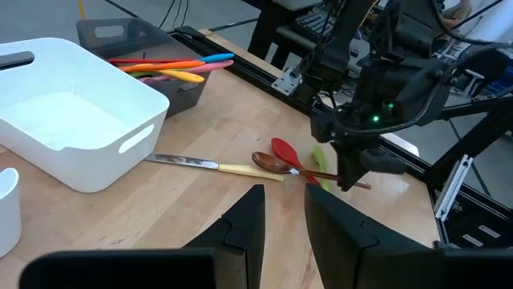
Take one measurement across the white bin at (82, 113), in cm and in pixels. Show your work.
Physical size ≈ 15.9 cm
Opposite edges: (36, 165), (99, 58)
Size in pixels = √((99 - 36)² + (165 - 58)²) = 124 px
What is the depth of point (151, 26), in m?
0.495
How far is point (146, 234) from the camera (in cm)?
28.2
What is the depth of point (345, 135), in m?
0.381
